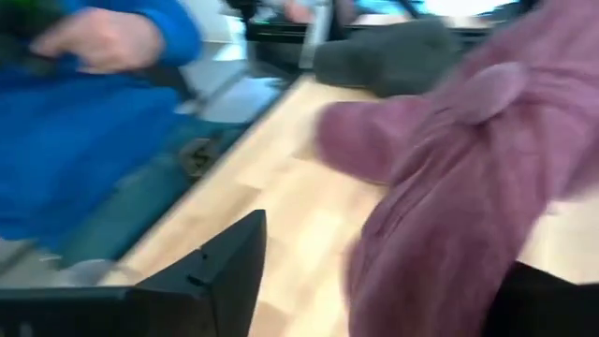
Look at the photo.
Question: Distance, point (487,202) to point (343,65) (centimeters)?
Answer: Point (487,202) and point (343,65) are 52 cm apart.

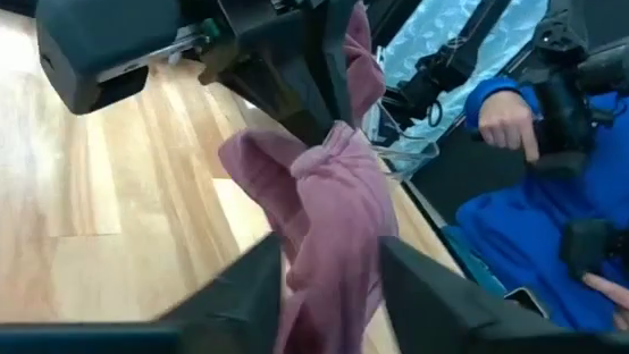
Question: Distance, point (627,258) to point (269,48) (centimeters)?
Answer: Point (627,258) and point (269,48) are 56 cm apart.

